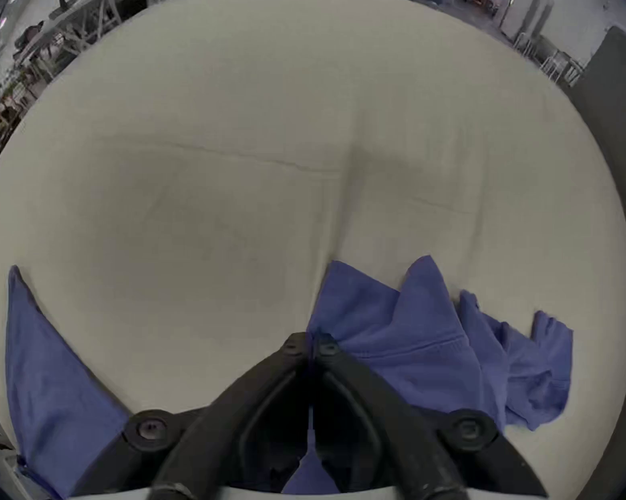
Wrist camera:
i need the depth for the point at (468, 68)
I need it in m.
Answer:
Looks like 0.219 metres.
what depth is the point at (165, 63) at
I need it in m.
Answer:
Close to 0.166 metres.
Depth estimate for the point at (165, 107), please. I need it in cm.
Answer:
It's 16.9 centimetres away.
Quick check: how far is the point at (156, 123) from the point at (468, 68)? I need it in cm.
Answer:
They're about 43.4 centimetres apart.
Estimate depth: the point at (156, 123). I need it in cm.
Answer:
The point at (156, 123) sits about 16.9 centimetres away.
